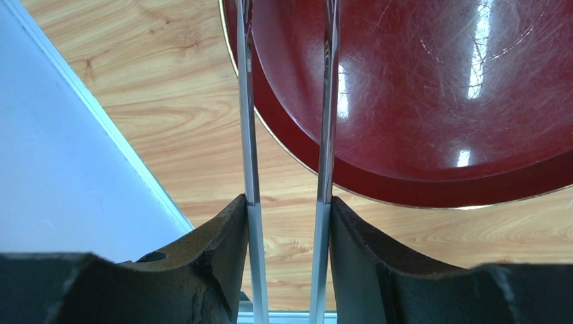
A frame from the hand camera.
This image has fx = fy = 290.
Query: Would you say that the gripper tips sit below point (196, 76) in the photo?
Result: Yes.
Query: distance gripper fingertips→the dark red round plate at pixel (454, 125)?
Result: 15.2 centimeters.
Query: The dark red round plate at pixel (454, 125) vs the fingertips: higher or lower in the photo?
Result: Higher.
